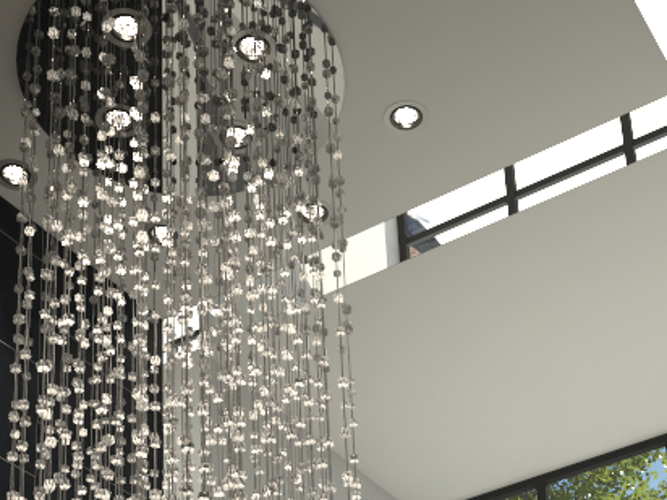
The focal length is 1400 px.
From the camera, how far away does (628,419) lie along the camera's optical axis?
838 centimetres

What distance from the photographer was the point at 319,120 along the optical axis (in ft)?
21.1

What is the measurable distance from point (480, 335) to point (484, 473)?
1.47 meters

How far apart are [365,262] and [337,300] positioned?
1839 mm

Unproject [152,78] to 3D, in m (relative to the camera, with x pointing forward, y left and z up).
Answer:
(6.24, 0.72, 0.64)

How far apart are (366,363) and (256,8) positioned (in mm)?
2411

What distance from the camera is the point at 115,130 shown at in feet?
19.9

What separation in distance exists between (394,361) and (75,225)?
1889mm

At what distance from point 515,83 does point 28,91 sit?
1971mm

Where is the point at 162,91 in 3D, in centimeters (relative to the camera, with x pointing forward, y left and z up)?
(629, 69, 60)

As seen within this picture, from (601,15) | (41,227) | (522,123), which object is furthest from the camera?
(41,227)

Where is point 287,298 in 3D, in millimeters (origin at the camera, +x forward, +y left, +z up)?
(5206, 164, -169)

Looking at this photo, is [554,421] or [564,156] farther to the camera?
[554,421]

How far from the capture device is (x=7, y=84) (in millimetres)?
6255

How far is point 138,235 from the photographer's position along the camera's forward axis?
5.00 metres

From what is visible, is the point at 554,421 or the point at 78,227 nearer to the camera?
the point at 78,227

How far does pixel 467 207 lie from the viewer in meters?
6.89

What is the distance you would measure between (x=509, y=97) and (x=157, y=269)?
1921 mm

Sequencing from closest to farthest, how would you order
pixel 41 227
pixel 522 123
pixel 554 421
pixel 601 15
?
pixel 601 15, pixel 522 123, pixel 41 227, pixel 554 421

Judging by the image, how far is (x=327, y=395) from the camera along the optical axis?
16.3ft

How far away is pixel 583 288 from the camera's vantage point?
24.2 feet

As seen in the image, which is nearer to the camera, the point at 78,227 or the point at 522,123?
the point at 522,123

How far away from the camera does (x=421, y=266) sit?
721 cm
